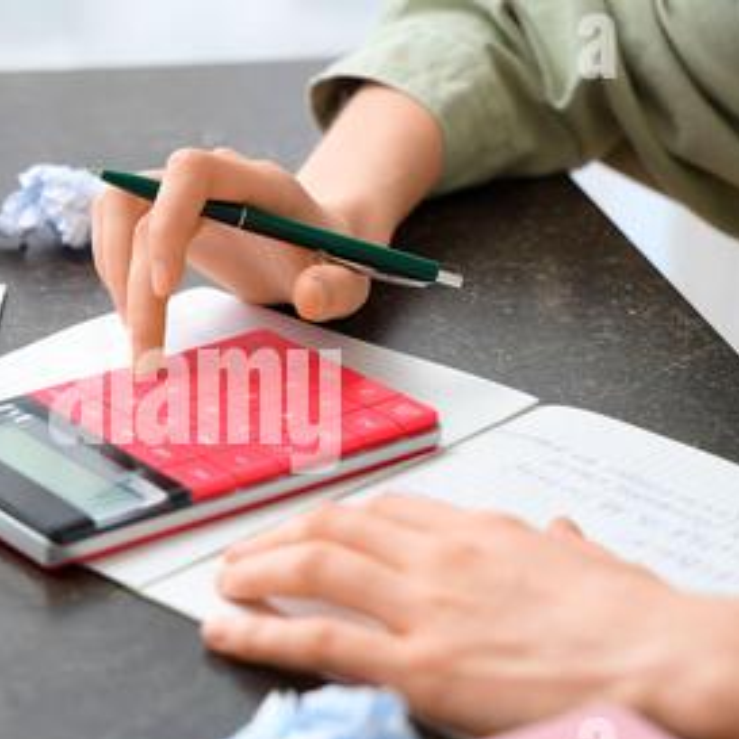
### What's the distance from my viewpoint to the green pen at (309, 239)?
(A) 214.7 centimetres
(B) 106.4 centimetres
B

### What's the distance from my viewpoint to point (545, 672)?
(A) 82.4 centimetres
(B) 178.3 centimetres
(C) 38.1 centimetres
A

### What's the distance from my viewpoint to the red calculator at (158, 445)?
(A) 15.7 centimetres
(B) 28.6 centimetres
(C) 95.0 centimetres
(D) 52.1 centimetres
C

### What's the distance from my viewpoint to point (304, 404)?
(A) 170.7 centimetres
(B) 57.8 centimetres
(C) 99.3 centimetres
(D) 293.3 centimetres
C

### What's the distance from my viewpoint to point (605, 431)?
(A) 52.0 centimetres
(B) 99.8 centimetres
B

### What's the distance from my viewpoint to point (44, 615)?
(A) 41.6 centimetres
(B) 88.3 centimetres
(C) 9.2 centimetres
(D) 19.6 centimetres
B

